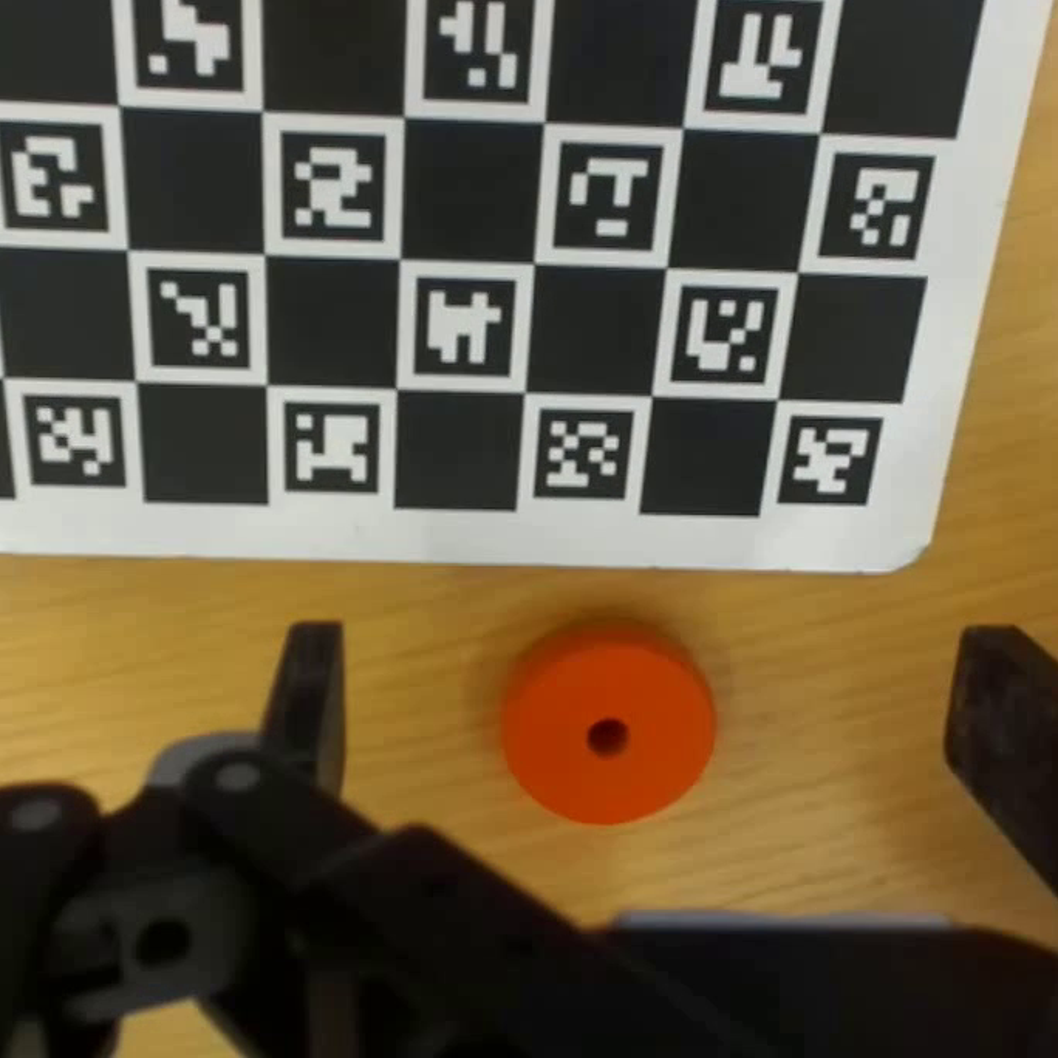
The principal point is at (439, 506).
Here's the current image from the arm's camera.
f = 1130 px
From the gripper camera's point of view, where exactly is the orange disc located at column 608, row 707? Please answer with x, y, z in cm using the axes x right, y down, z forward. (2.9, 3.4, 19.3)
